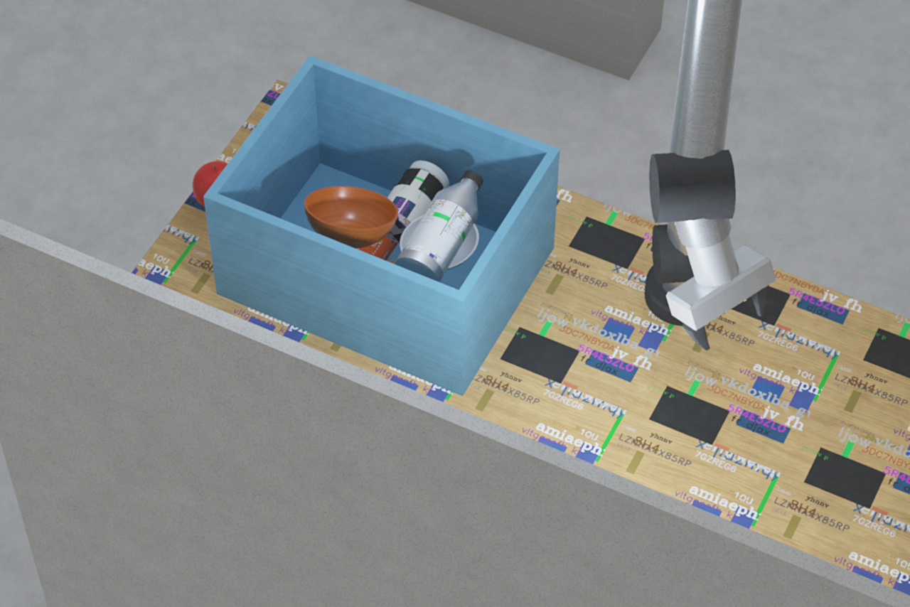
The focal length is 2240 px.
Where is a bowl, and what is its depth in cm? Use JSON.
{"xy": [350, 215], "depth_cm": 320.8}
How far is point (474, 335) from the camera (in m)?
3.09
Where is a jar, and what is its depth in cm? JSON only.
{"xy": [415, 194], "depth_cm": 320.7}
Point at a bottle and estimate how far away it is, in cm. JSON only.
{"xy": [442, 229], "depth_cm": 308.2}
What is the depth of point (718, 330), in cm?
321.8
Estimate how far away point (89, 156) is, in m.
4.50
